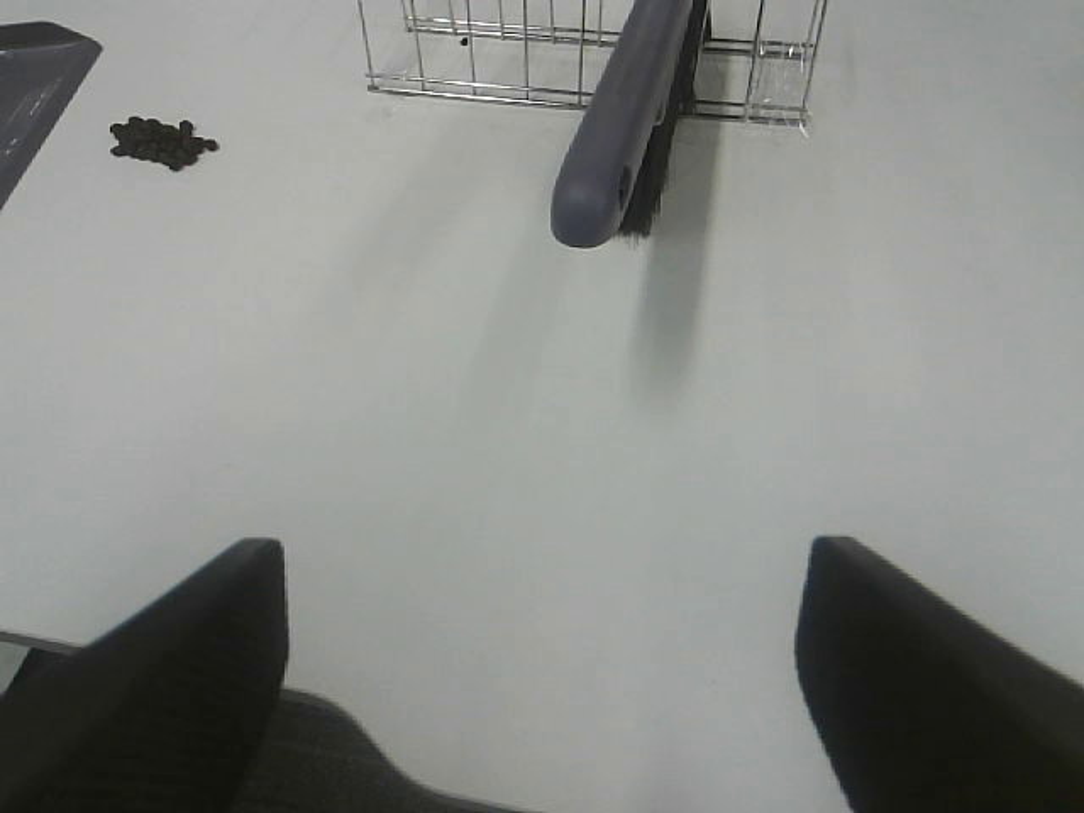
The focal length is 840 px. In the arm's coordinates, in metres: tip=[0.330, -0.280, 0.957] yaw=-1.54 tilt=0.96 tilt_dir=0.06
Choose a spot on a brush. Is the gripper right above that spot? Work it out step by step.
Brush: at (627, 119)
Going straight down, the gripper lands: below the image
Error right in the image ≈ 0.035 m
Error up in the image ≈ 0.243 m
Image right, in the arm's axes = (cos(yaw), sin(yaw)) = (cos(-1.54), sin(-1.54)) = (0.031, -1.000)
Image up, in the arm's axes = (-sin(yaw), cos(yaw)) = (1.000, 0.031)
Move = error right × image right + error up × image up = 0.035 × (0.031, -1.000) + 0.243 × (1.000, 0.031) = (0.244, -0.027) m
New position = tip + move = (0.330, -0.280) + (0.244, -0.027) = (0.574, -0.307) m
Length of the move = √(0.244² + (-0.027)²) = 0.245 m
Lined up (within 0.02 m)? 0.245 ≥ 0.02, so no
